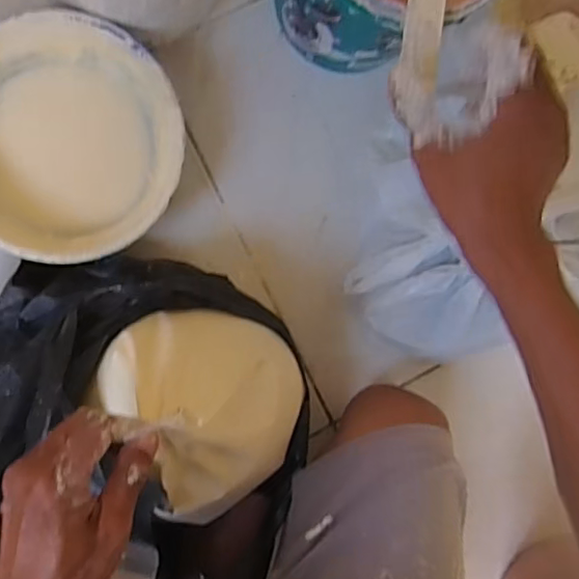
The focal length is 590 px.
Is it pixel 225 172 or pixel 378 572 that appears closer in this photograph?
pixel 378 572

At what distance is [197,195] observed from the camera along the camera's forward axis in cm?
56.0

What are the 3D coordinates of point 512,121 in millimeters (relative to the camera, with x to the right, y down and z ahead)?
(114, -88, 326)

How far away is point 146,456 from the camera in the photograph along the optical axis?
1.101 ft

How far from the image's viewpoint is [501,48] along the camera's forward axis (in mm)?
343

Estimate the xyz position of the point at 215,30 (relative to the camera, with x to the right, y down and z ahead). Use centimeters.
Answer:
(-7.3, -24.5, 54.8)

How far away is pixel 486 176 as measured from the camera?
33.3cm

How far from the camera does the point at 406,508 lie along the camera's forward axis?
47.2 cm

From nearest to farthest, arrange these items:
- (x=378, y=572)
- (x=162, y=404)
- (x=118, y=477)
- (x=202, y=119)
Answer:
(x=118, y=477) → (x=162, y=404) → (x=378, y=572) → (x=202, y=119)

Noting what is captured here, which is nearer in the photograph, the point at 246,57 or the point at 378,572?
the point at 378,572

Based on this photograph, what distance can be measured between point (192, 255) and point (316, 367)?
16.9 centimetres

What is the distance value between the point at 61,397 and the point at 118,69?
0.939 feet

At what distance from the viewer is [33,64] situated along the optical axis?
495mm

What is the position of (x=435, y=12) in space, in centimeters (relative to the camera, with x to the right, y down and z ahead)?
(9.5, -18.8, 41.4)

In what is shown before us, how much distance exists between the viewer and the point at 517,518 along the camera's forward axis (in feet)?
2.174

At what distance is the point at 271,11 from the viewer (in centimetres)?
56.4

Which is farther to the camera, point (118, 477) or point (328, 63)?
point (328, 63)

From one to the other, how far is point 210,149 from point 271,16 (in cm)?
14.0

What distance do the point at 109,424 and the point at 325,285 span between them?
32.2cm

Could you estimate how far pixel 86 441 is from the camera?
1.005 ft

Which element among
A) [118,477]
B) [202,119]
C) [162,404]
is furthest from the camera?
[202,119]

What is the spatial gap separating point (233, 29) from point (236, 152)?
11.4 centimetres

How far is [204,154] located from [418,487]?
1.141 feet
